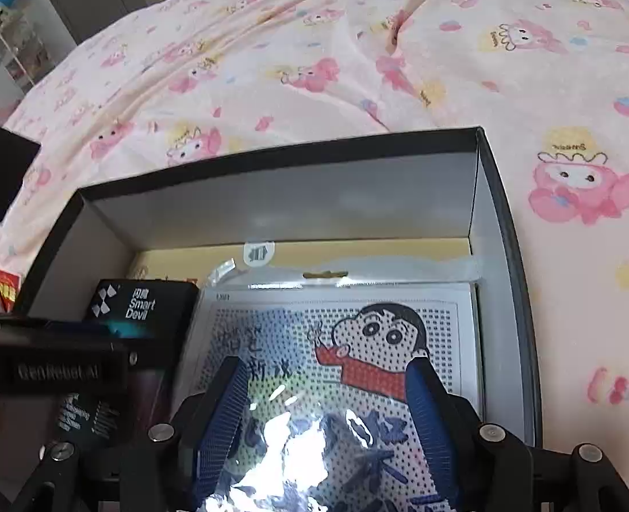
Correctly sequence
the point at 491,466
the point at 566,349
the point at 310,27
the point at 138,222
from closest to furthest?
the point at 491,466
the point at 566,349
the point at 138,222
the point at 310,27

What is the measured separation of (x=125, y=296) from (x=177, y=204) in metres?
0.080

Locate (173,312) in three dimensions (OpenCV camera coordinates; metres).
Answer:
(-0.093, 0.036, 0.219)

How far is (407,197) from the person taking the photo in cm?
20.1

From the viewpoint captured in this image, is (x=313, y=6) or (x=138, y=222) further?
(x=313, y=6)

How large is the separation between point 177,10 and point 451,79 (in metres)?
0.780

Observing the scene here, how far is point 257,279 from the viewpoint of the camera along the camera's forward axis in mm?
231

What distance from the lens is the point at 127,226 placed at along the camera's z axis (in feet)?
0.862

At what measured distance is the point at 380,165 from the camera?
186 mm

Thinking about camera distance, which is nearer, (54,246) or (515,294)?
(515,294)

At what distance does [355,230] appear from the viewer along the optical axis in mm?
230

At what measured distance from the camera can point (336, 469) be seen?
14.7 cm

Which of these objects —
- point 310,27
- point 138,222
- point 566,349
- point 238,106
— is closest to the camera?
point 566,349

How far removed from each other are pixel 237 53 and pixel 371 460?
56.5 cm

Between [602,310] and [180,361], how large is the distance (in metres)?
0.253

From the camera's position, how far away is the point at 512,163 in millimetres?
228

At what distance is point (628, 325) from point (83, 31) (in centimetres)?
318.4

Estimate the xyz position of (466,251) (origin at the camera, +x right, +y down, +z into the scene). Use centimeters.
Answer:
(9.6, -0.3, 21.2)

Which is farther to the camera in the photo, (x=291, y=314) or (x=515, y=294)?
(x=291, y=314)

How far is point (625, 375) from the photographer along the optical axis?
12.4 cm

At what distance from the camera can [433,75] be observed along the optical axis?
317 millimetres

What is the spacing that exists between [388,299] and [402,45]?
0.341m

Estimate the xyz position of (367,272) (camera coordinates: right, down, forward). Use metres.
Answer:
(0.032, 0.010, 0.210)
